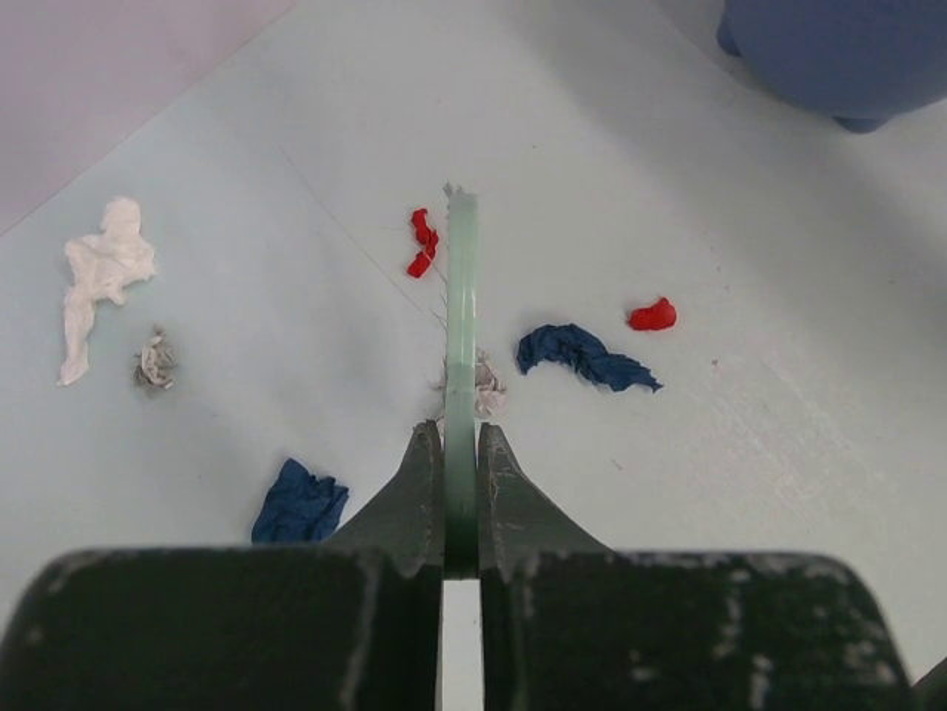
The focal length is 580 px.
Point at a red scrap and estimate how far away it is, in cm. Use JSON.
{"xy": [659, 317], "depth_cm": 43.2}
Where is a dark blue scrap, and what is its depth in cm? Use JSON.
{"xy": [570, 344], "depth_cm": 43.2}
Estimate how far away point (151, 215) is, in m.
0.479
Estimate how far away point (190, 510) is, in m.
0.444
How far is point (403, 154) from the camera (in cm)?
46.9
